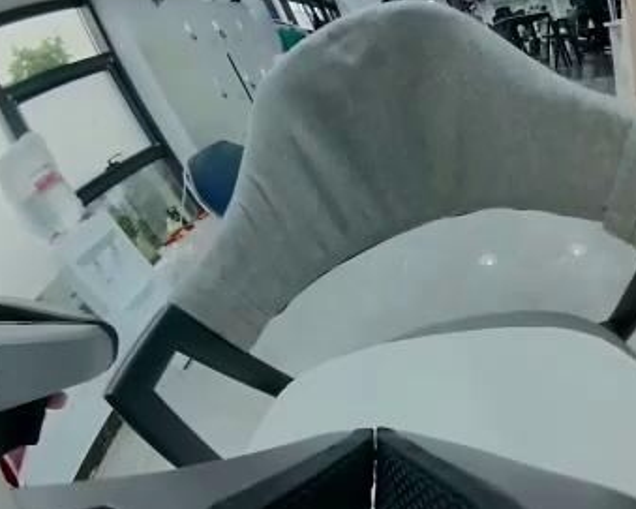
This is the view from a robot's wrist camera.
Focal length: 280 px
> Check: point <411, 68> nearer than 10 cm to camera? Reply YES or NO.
NO
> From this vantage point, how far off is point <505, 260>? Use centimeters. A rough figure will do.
93
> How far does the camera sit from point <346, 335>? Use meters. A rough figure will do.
1.07
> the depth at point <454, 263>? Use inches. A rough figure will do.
42
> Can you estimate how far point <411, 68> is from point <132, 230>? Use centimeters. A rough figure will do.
224
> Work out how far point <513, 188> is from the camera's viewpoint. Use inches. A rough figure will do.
10
